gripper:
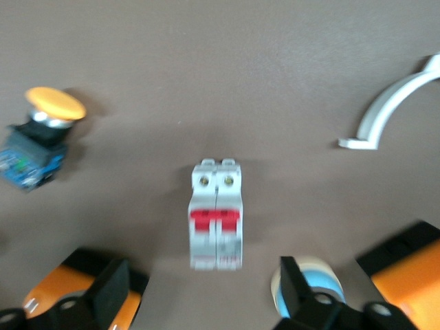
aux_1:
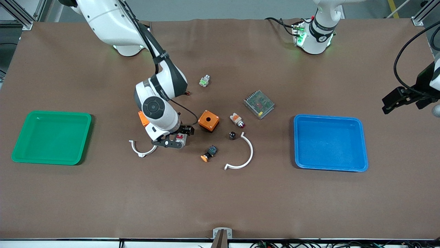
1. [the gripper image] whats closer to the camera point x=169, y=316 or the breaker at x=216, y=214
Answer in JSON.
{"answer": "breaker at x=216, y=214"}
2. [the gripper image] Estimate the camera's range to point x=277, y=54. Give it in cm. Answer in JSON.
{"answer_cm": 20.9}
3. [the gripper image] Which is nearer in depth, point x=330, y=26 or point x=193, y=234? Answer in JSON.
{"answer": "point x=193, y=234"}
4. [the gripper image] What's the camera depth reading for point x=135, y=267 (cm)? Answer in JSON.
{"answer_cm": 25.5}
